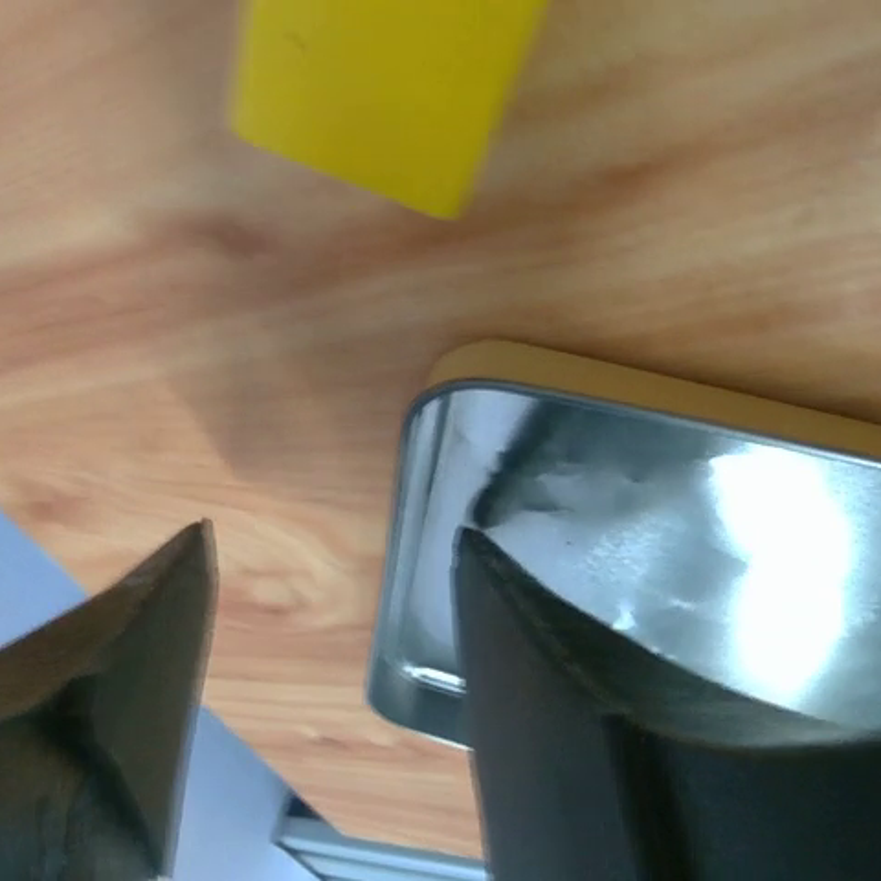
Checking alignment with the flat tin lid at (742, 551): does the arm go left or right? right
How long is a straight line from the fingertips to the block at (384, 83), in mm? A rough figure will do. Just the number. 94
